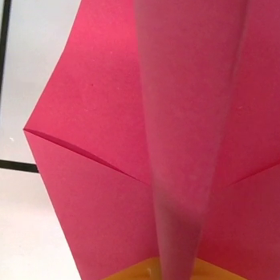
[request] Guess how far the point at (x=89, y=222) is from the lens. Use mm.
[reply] 94 mm
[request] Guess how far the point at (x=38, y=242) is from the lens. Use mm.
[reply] 149 mm
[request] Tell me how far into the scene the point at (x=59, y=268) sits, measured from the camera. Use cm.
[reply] 14.7 cm
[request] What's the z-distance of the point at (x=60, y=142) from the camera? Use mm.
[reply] 91 mm
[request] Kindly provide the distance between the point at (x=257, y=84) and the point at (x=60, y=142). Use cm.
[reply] 5.8 cm
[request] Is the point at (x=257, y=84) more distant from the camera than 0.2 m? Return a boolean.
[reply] false
